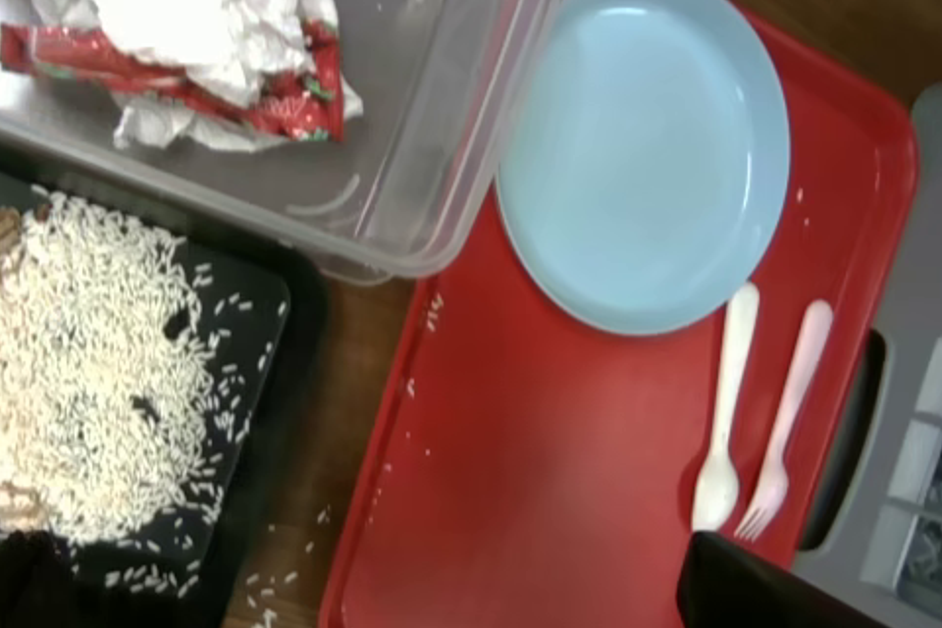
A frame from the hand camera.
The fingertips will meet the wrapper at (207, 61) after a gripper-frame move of 0.07 m to the left, 0.06 m up and 0.20 m forward.
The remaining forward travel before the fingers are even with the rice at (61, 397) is 0.17 m.
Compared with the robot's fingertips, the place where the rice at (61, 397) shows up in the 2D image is higher.
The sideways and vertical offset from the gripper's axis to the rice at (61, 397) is 0.14 m to the left and 0.07 m down.
